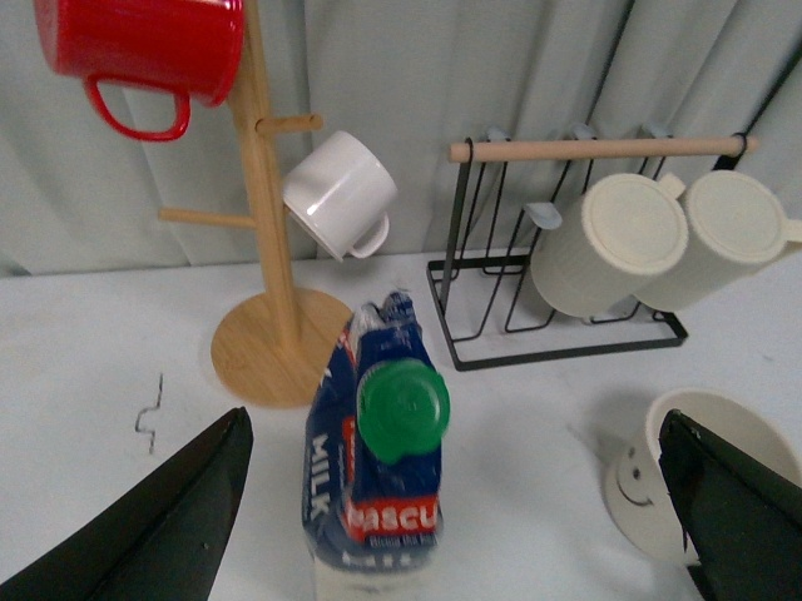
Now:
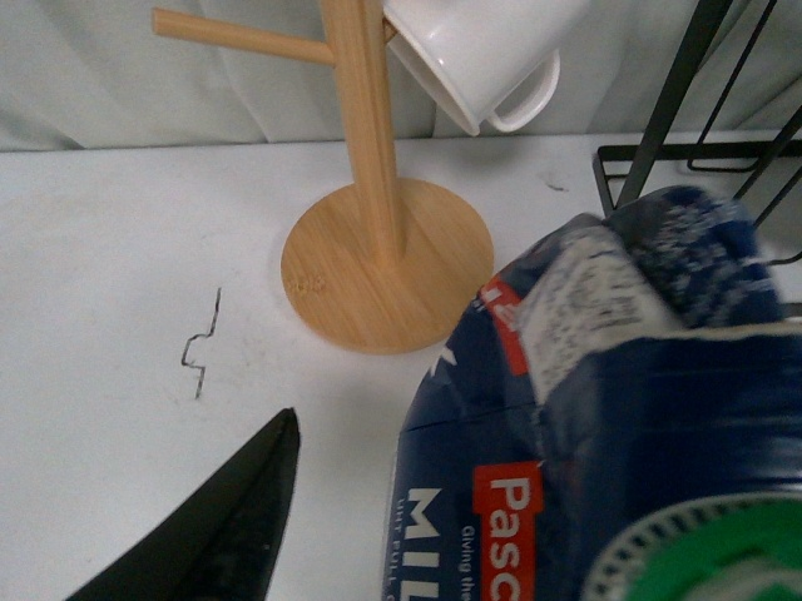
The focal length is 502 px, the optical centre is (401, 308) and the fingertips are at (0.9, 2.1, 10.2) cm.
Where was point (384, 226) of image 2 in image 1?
[286, 321]
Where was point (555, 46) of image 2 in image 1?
[383, 211]
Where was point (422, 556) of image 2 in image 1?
[321, 466]
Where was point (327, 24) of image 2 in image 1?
[252, 208]
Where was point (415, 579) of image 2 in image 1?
[318, 477]
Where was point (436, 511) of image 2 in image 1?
[327, 445]
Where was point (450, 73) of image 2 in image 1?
[322, 230]
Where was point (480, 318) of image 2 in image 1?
[341, 351]
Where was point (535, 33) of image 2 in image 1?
[369, 206]
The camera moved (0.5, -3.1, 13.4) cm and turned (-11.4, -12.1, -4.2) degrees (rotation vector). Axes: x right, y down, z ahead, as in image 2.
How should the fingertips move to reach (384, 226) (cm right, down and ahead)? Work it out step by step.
In image 1: (286, 321)
Lens distortion: small
Corrected for the turn = (286, 321) rotated by (11.4, 12.1, 4.2) degrees = (396, 216)
Parallax in x = 396 − 384 = 12 px
Pixels from centre = 396 − 401 = -5 px
Depth = (focal length × move right − pixels from centre × move ahead) ÷ parallax = (502 × 0.5 − (-5) × 13.4) ÷ 12 = (251 − (-67)) ÷ 12 = 318 ÷ 12 = 26.5 cm
Right of the camera = (x − centre x) × depth ÷ focal length = (384 − 401) × 26.5 ÷ 502 = -0.9 cm
Down from the camera = (y − centre y) × depth ÷ focal length = (226 − 308) × 26.5 ÷ 502 = -4.3 cm
Offset = (right, down, depth) − fingertips = (-0.9, -4.3, 26.5) − (0.9, 2.1, 10.2) = (-1.8, -6.4, 16.3) cm
Would the fingertips close on that exact spot? no
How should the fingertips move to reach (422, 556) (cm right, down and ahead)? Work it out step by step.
In image 1: (321, 466)
Lens distortion: small
Corrected for the turn = (321, 466) rotated by (11.4, 12.1, 4.2) degrees = (422, 358)
Parallax in y = 358 − 556 = -198 px
Pixels from centre = 358 − 308 = 50 px
Depth = (focal length × move down − pixels from centre × move ahead) ÷ parallax = (502 × (-3.1) − 50 × 13.4) ÷ (-198) = (-1556.2 − 670) ÷ (-198) = -2226.2 ÷ (-198) = 11.2 cm
Right of the camera = (x − centre x) × depth ÷ focal length = (422 − 401) × 11.2 ÷ 502 = 0.5 cm
Down from the camera = (y − centre y) × depth ÷ focal length = (556 − 308) × 11.2 ÷ 502 = 5.5 cm
Offset = (right, down, depth) − fingertips = (0.5, 5.5, 11.2) − (0.9, 2.1, 10.2) = (-0.4, 3.4, 1.0) cm
Would the fingertips close on that exact spot? no
